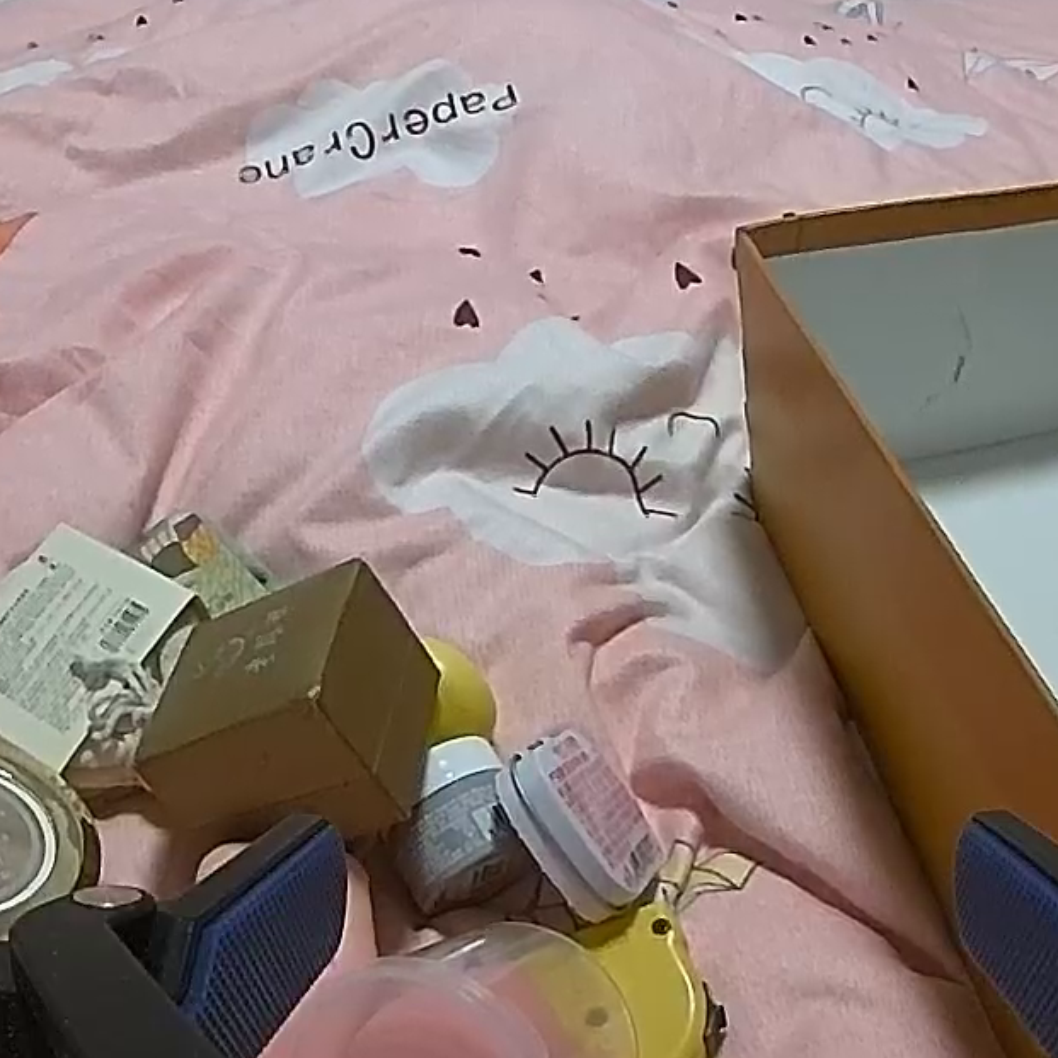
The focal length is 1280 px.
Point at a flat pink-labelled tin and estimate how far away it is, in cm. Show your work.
Location: (585, 823)
Opposite edges: (531, 743), (634, 905)
Size in pixels = sqrt((634 - 531)^2 + (905 - 743)^2) = 192 px
Actual size: about 4.7 cm
Depth = focal length * actual size / size in pixels = 1280 * 4.7 / 192 = 31.3 cm
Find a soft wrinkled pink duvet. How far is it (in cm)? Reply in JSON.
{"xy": [133, 283], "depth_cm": 50.5}
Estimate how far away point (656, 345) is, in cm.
49.1
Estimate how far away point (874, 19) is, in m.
1.144
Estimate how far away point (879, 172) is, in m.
0.739
